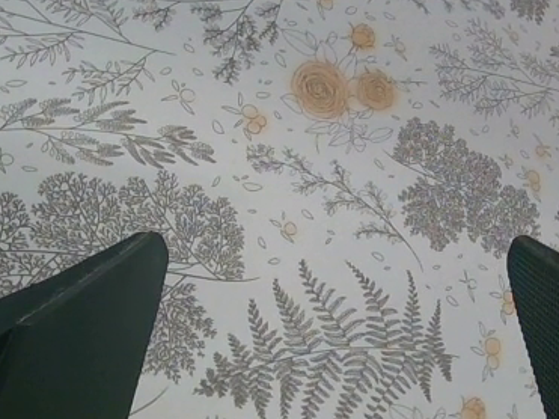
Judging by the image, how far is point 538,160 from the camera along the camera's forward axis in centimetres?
42.7

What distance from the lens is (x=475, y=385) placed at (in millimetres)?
362

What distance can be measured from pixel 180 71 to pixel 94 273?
0.24 metres

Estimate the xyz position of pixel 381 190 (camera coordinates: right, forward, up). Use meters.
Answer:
(0.065, 0.367, 0.012)

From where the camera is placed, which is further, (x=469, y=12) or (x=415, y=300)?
(x=469, y=12)

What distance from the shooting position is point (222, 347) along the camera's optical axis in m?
0.31

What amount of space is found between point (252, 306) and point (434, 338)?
0.12 metres

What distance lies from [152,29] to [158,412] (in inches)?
7.95

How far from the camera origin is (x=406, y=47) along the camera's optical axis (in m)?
0.40

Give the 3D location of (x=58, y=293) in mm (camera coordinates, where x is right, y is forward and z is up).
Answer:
(-38, 106, -14)

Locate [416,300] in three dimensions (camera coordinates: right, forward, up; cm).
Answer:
(8.5, 36.0, -5.6)

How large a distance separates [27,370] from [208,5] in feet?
0.97

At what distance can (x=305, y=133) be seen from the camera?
35.6 centimetres

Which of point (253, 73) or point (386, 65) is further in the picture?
point (386, 65)

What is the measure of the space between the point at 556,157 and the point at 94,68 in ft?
1.10

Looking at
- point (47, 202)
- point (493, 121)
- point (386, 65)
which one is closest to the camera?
point (47, 202)

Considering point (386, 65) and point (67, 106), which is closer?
point (67, 106)

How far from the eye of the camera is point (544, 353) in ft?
0.40

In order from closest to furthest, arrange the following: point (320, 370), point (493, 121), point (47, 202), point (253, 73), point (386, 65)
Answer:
1. point (47, 202)
2. point (320, 370)
3. point (253, 73)
4. point (386, 65)
5. point (493, 121)

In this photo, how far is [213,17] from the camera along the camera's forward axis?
1.148ft

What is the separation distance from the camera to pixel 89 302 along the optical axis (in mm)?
112

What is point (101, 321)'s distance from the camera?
0.385 feet

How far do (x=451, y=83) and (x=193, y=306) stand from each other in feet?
0.78
